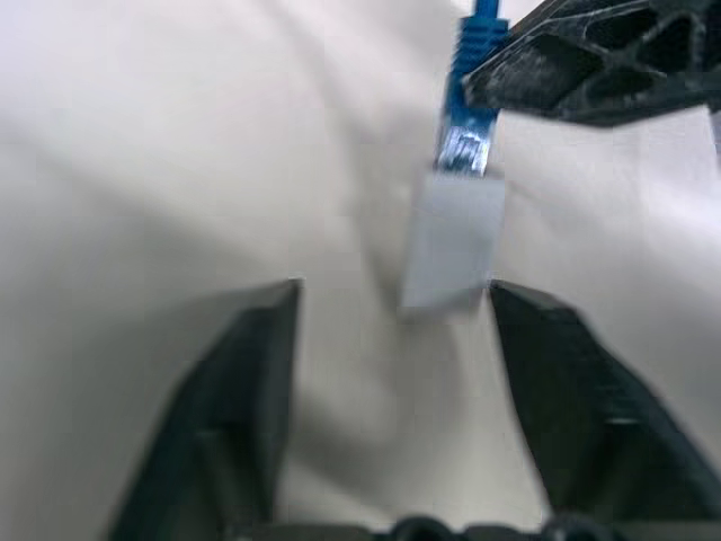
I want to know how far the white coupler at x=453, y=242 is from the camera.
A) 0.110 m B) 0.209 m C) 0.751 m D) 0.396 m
A
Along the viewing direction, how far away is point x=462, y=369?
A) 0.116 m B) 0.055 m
A
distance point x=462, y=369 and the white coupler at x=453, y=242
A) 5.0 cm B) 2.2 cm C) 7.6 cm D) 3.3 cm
D
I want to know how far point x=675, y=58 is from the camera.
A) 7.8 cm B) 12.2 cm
A
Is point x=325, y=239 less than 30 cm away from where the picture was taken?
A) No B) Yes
B
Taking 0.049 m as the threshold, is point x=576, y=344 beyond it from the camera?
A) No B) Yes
B
